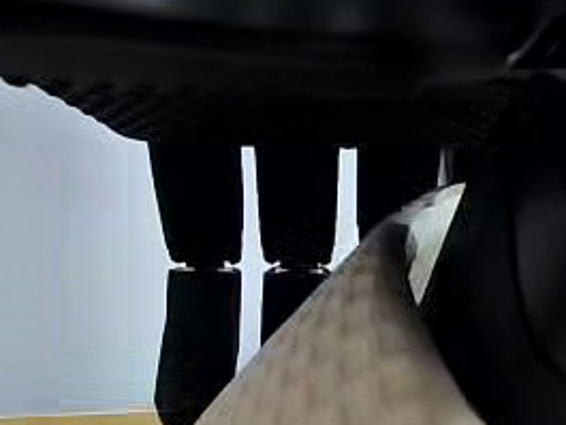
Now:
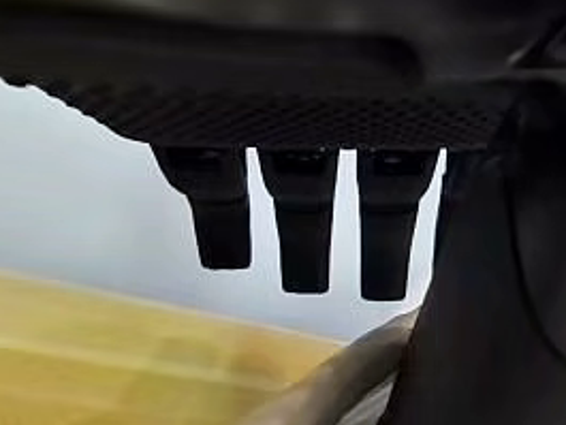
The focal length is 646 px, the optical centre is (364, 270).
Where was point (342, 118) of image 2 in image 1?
on the gripper
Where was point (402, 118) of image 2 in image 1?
on the gripper
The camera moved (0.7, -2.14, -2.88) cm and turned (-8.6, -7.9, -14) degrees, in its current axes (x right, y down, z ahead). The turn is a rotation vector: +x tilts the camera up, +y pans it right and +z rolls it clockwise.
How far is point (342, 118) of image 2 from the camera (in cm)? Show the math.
In image 1: it moves with the camera, so can't triangulate
Depth by eye ~ 8.3 cm
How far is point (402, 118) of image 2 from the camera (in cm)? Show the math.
In image 1: it moves with the camera, so can't triangulate
Depth by eye ~ 8.1 cm
